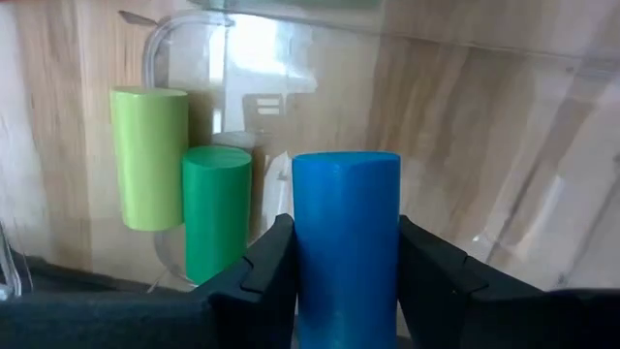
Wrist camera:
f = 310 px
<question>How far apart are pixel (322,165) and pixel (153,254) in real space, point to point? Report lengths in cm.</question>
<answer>Looks like 14.9 cm.</answer>
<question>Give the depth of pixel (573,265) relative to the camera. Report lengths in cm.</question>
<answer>Around 17.1 cm.</answer>
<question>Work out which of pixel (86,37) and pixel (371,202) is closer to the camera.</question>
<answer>Looks like pixel (371,202).</answer>
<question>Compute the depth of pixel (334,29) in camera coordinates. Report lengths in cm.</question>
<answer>The camera is 13.4 cm from pixel (334,29).</answer>
